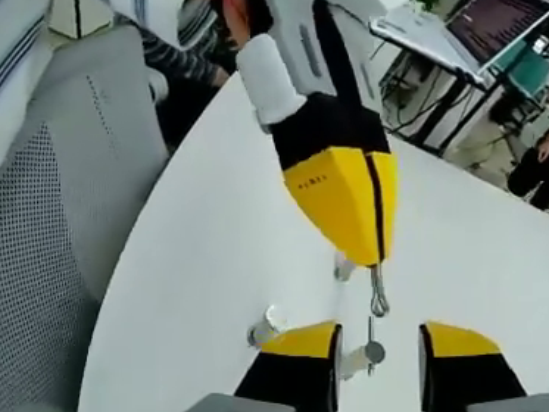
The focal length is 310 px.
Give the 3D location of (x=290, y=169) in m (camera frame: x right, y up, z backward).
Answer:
(0.006, 0.013, -0.116)

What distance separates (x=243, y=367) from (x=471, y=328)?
29.1 centimetres

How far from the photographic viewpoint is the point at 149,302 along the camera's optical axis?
256 mm

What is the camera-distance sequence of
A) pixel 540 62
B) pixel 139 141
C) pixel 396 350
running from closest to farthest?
pixel 396 350
pixel 139 141
pixel 540 62

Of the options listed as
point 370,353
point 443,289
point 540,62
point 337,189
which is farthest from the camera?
point 540,62

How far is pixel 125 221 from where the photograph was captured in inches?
12.23

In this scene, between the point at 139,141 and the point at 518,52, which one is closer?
the point at 139,141

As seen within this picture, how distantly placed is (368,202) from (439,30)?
33.96 inches

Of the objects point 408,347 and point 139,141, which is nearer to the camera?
point 408,347

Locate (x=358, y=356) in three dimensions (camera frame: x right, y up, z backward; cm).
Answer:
(5.9, -12.0, -22.0)

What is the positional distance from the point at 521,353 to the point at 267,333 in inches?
14.75

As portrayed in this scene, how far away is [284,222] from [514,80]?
176.3 centimetres

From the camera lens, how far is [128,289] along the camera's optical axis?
0.257 m

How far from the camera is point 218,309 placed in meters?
0.272

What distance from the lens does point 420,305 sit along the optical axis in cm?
33.1

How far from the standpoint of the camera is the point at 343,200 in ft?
0.353

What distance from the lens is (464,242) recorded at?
42.9 centimetres

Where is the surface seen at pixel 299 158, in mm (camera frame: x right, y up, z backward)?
(9, 17, -112)

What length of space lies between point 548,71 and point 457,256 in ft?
5.250

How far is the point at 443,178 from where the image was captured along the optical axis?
0.531 m

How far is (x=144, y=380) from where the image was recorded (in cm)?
21.2

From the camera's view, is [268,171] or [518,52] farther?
[518,52]
